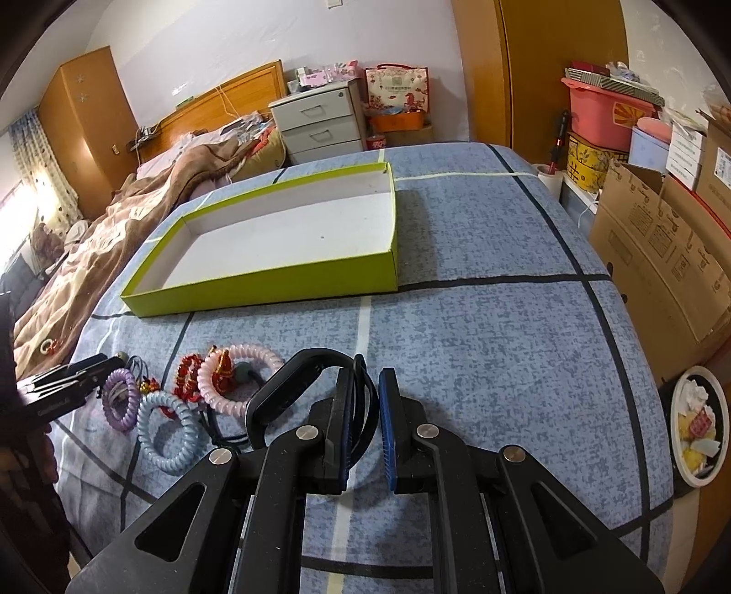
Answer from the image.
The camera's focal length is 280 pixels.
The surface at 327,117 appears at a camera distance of one hundred nine centimetres.
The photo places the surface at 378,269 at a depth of seventeen centimetres.
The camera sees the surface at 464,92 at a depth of one hundred twenty-three centimetres.
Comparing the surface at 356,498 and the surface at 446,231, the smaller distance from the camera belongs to the surface at 356,498.
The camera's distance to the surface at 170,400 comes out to fourteen centimetres.
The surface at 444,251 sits twenty centimetres from the camera.
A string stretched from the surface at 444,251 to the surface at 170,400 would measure twenty-one centimetres.
